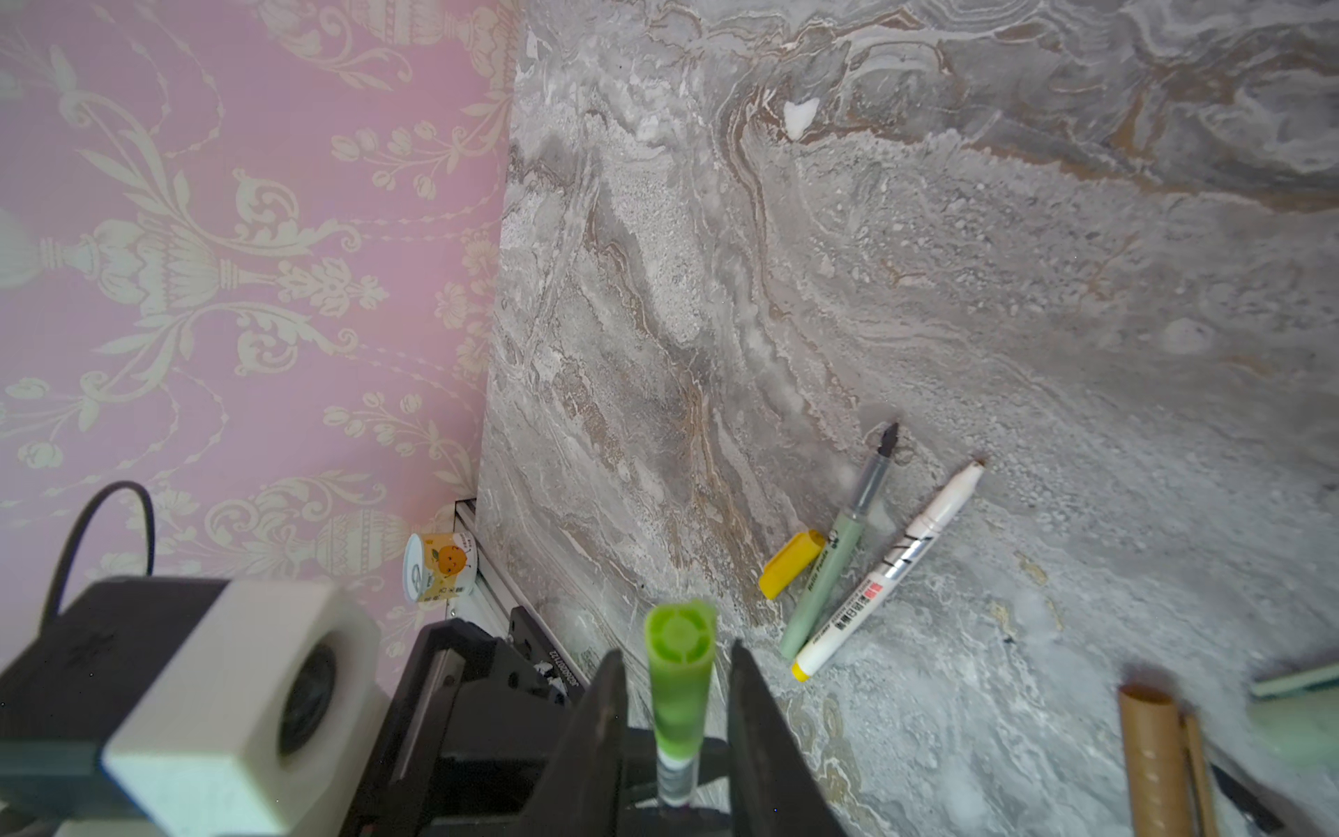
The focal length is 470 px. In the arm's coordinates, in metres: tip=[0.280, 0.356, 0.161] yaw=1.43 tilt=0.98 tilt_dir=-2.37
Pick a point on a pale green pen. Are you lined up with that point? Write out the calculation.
Pale green pen: at (848, 527)
Spot straight below the gripper: (941, 557)
Gap right in the picture ≈ -0.033 m
Gap up in the picture ≈ 0.009 m
Picture right, in the arm's axes = (cos(yaw), sin(yaw)) = (cos(1.43), sin(1.43)) = (0.140, 0.990)
Picture up, in the arm's axes = (-sin(yaw), cos(yaw)) = (-0.990, 0.140)
Move = gap right × picture right + gap up × picture up = -0.033 × (0.140, 0.990) + 0.009 × (-0.990, 0.140) = (-0.014, -0.031) m
Goal = tip + move = (0.280, 0.356) + (-0.014, -0.031) = (0.266, 0.325) m
Distance to move = √((-0.014)² + (-0.031)²) = 0.034 m
Lined up (within 0.02 m)? 0.034 ≥ 0.02, so no
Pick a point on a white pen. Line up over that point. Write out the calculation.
White pen: at (927, 524)
Spot straight below the gripper: (941, 557)
Gap right in the picture ≈ -0.001 m
Gap up in the picture ≈ 0.013 m
Picture right, in the arm's axes = (cos(yaw), sin(yaw)) = (cos(1.43), sin(1.43)) = (0.140, 0.990)
Picture up, in the arm's axes = (-sin(yaw), cos(yaw)) = (-0.990, 0.140)
Move = gap right × picture right + gap up × picture up = -0.001 × (0.140, 0.990) + 0.013 × (-0.990, 0.140) = (-0.013, 0.001) m
Goal = tip + move = (0.280, 0.356) + (-0.013, 0.001) = (0.267, 0.357) m
Distance to move = √((-0.013)² + 0.001²) = 0.013 m
Lined up before moving (within 0.02 m)? 0.013 < 0.02, so yes
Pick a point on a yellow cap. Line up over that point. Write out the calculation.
Yellow cap: at (802, 550)
Spot straight below the gripper: (941, 557)
Gap right in the picture ≈ -0.057 m
Gap up in the picture ≈ -0.005 m
Picture right, in the arm's axes = (cos(yaw), sin(yaw)) = (cos(1.43), sin(1.43)) = (0.140, 0.990)
Picture up, in the arm's axes = (-sin(yaw), cos(yaw)) = (-0.990, 0.140)
Move = gap right × picture right + gap up × picture up = -0.057 × (0.140, 0.990) + (-0.005) × (-0.990, 0.140) = (-0.003, -0.057) m
Goal = tip + move = (0.280, 0.356) + (-0.003, -0.057) = (0.277, 0.299) m
Distance to move = √((-0.003)² + (-0.057)²) = 0.057 m
Lined up before moving (within 0.02 m)? 0.057 ≥ 0.02, so no
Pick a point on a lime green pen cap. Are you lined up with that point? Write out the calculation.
Lime green pen cap: at (681, 626)
Spot straight below the gripper: (941, 557)
Gap right in the picture ≈ 0.020 m (as if seen from straight overhead; perspective puts the point's pixel left of the landing spot)
Gap up in the picture ≈ 0.018 m (as if seen from straight overhead; perspective puts the point's pixel below the landing spot)
Picture right, in the arm's axes = (cos(yaw), sin(yaw)) = (cos(1.43), sin(1.43)) = (0.140, 0.990)
Picture up, in the arm's axes = (-sin(yaw), cos(yaw)) = (-0.990, 0.140)
Move = gap right × picture right + gap up × picture up = 0.020 × (0.140, 0.990) + 0.018 × (-0.990, 0.140) = (-0.015, 0.022) m
Goal = tip + move = (0.280, 0.356) + (-0.015, 0.022) = (0.265, 0.378) m
Distance to move = √((-0.015)² + 0.022²) = 0.027 m
Lined up (within 0.02 m)? 0.027 ≥ 0.02, so no
